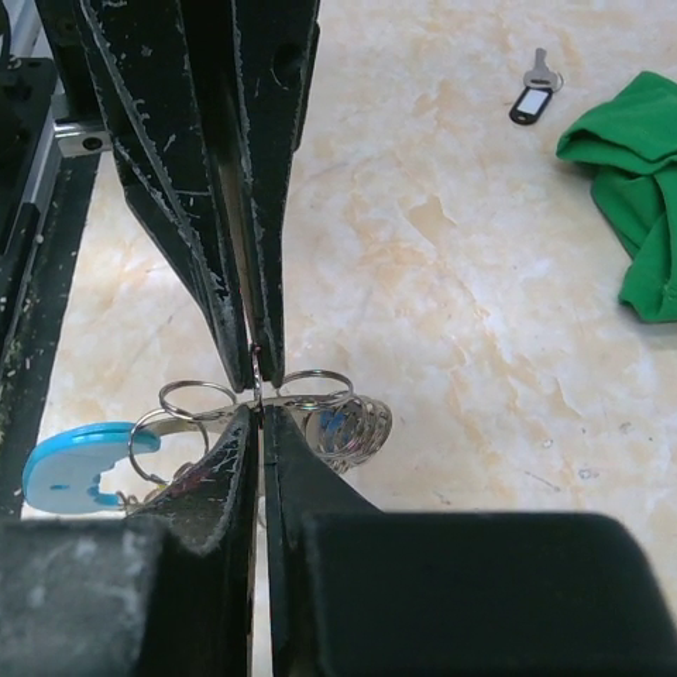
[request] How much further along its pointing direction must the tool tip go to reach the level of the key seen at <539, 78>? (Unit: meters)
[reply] 0.364 m
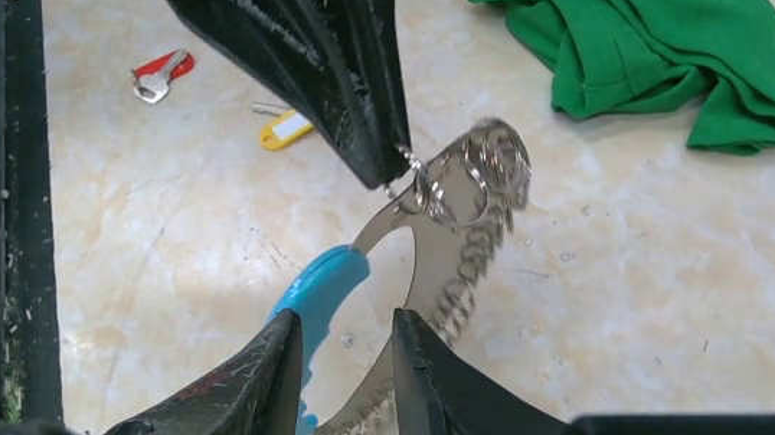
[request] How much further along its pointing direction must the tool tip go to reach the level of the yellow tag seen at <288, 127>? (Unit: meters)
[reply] 0.238 m
